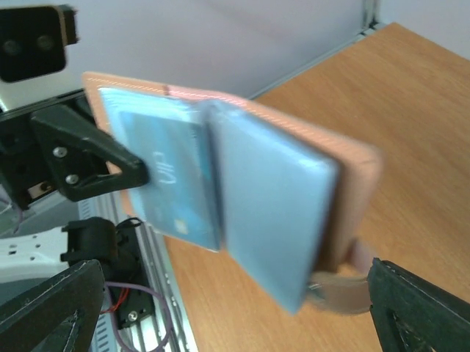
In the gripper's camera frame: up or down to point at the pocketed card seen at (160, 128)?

up

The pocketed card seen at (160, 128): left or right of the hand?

left

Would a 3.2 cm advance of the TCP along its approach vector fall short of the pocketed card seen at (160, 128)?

yes

